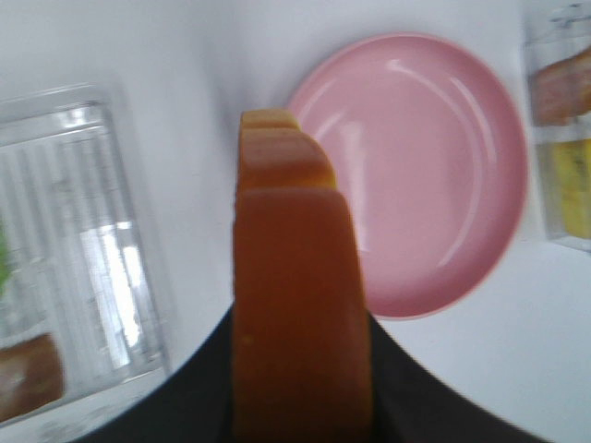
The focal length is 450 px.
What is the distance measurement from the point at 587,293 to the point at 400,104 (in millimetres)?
251

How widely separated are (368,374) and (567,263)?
0.414 metres

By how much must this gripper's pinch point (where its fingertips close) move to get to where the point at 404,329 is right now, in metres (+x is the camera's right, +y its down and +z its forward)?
(0.090, 0.071, 0.249)

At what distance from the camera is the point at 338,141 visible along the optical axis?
0.344 m

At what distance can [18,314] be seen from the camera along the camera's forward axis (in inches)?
11.66

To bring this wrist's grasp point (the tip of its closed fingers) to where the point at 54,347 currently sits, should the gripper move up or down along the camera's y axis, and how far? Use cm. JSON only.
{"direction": "down", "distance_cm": 6.4}

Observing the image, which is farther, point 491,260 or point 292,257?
point 491,260

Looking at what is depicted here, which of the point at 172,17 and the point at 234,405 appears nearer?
the point at 234,405

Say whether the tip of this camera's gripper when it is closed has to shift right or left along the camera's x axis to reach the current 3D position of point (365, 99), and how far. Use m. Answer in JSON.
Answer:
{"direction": "right", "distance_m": 0.054}

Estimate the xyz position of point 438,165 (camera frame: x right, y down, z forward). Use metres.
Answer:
(0.116, -0.029, 0.367)

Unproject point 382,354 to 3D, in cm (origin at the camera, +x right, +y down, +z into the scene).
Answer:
(1.6, 2.8, 8.4)

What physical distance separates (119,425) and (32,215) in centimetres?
27.7

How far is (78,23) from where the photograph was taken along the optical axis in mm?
302

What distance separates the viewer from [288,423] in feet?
0.207

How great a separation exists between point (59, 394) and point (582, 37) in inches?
18.09

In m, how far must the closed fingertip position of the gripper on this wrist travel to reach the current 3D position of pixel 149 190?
0.223

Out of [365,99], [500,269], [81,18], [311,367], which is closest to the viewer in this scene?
[311,367]

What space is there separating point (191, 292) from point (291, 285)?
274mm

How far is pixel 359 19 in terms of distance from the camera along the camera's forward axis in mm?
351

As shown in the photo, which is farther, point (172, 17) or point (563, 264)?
point (563, 264)

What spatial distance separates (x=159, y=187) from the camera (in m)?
0.318

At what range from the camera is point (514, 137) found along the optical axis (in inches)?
14.10

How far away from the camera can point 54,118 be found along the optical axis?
30.0cm

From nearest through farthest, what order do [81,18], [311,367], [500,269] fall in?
[311,367] → [81,18] → [500,269]

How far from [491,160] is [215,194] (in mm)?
222

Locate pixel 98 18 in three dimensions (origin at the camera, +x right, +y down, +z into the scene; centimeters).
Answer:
(-13.0, -12.1, 30.5)

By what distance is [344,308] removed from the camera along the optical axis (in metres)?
0.067
